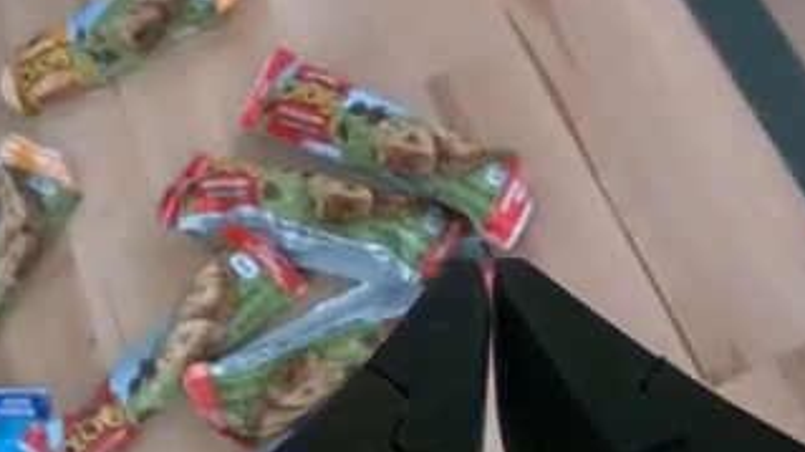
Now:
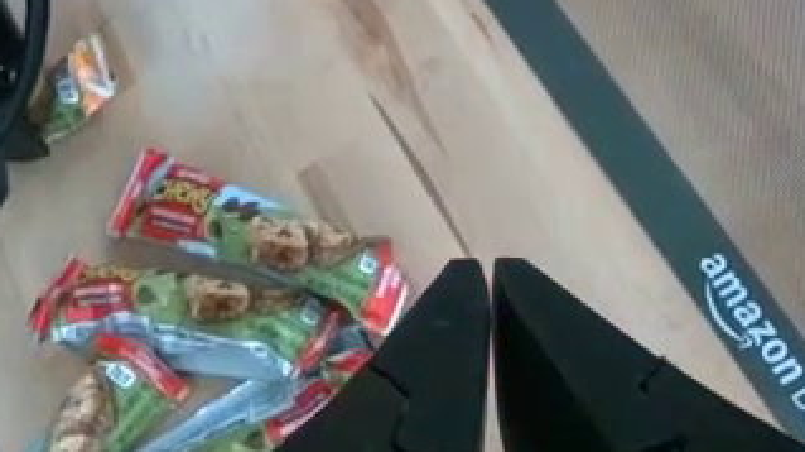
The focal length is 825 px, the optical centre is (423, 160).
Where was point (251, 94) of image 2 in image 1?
out of view
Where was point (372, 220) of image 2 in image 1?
[499, 133]
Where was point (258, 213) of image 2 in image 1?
[385, 118]
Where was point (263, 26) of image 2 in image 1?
out of view
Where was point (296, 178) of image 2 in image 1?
[424, 85]
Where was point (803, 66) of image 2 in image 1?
out of view
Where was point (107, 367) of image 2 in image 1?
[231, 258]
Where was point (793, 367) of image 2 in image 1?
out of view
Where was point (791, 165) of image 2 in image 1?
out of view
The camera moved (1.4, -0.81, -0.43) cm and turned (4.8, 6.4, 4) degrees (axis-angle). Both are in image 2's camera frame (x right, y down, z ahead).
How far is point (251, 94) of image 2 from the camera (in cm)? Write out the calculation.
In image 1: out of view, so can't triangulate
Depth by eye ≈ 36.2 cm
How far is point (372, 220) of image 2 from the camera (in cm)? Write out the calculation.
In image 1: (499, 133)
Lens distortion: small
With the camera's turn undone = (499, 133) rotated by (-4.8, -6.4, -4) degrees = (407, 200)
Parallax in x = 407 − 372 = 35 px
Pixels from centre = 407 − 423 = -16 px
Depth = (focal length × move right − pixels from centre × move ahead) ÷ parallax = (825 × 1.4 − (-16) × (-0.43)) ÷ 35 = (1155 − 6.88) ÷ 35 = 1148.12 ÷ 35 = 32.8 cm
